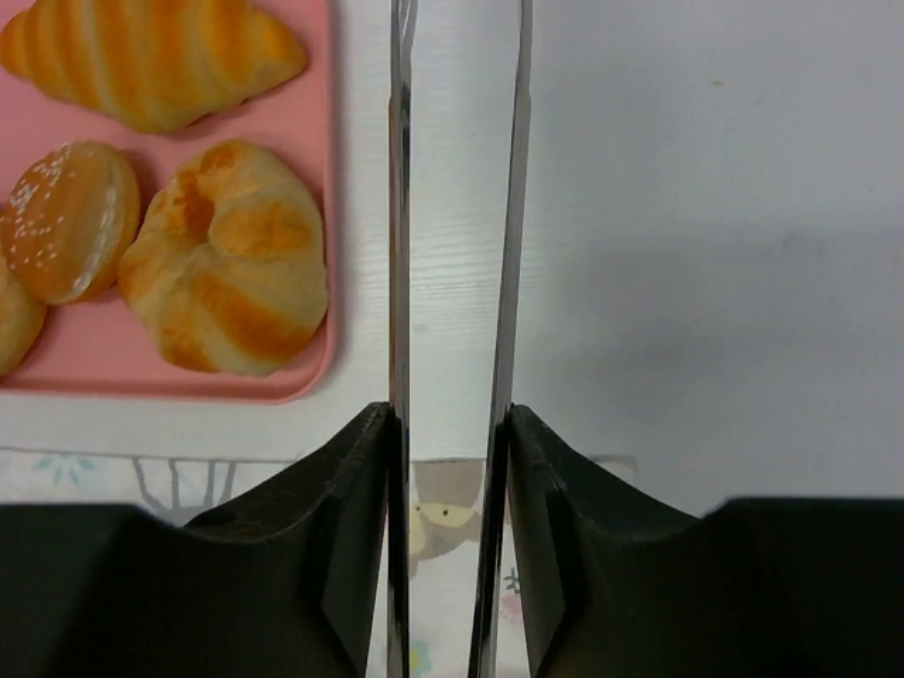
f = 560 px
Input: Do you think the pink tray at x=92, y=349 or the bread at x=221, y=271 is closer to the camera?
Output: The bread, by the look of it.
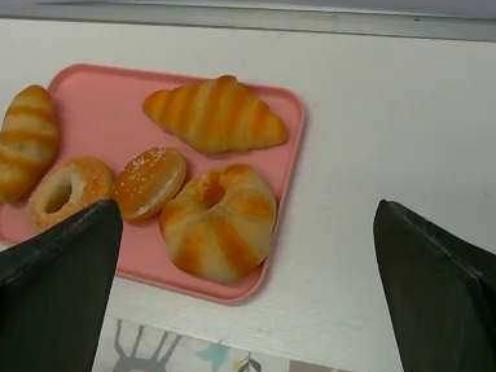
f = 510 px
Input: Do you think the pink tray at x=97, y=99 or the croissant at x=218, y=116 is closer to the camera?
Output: The croissant, by the look of it.
